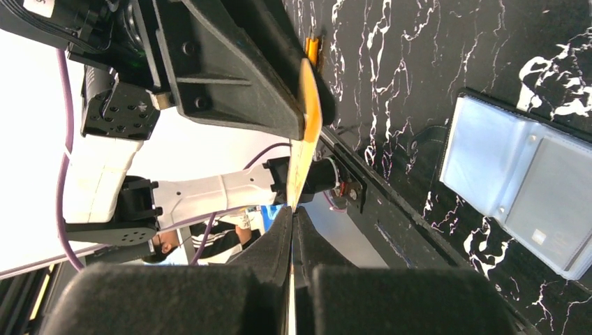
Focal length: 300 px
### Out of the surface at 17,64 and the surface at 302,142, which one is the farther away?
the surface at 17,64

### Say the depth of the surface at 180,60. Measure in mm.
159 millimetres

### By how much does the camera's distance to the surface at 165,201 exceed its distance to the surface at 417,77 in mm?
128 millimetres

### how far is it the surface at 315,250 to the surface at 17,64
Measure in mm.
756 millimetres

### nearer the camera? the surface at 315,250 or the surface at 562,213
the surface at 315,250

